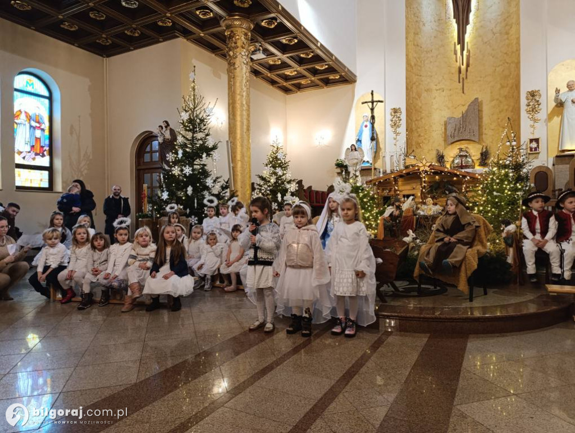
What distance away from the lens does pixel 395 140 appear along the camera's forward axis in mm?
15664

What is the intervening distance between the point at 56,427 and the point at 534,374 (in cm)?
368

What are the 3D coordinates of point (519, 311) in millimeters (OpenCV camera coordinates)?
(2793, 1151, 4691)

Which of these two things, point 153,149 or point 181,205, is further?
point 153,149

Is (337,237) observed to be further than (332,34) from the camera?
No

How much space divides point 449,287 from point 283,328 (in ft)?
11.1

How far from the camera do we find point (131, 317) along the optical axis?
5.18m

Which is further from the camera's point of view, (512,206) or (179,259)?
(512,206)

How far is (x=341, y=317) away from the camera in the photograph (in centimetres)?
455

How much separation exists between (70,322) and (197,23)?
9584mm

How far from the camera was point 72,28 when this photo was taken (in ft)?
37.1

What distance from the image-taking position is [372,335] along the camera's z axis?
4434mm

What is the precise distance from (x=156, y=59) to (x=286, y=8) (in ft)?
14.9

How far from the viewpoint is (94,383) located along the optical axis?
124 inches

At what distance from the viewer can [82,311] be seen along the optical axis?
5.47m

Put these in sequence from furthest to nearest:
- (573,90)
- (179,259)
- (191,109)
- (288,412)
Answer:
(573,90) > (191,109) > (179,259) > (288,412)

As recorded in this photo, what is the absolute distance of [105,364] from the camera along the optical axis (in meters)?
3.55

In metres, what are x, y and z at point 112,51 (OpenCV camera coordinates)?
(-5.84, -5.49, 12.95)

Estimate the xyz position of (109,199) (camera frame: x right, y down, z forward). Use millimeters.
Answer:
(-4686, -459, 10258)

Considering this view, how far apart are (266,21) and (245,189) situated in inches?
197

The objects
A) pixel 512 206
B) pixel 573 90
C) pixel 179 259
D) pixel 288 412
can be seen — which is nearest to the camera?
pixel 288 412

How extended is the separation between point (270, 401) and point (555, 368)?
2.56 m

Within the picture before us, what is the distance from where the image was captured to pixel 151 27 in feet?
38.1
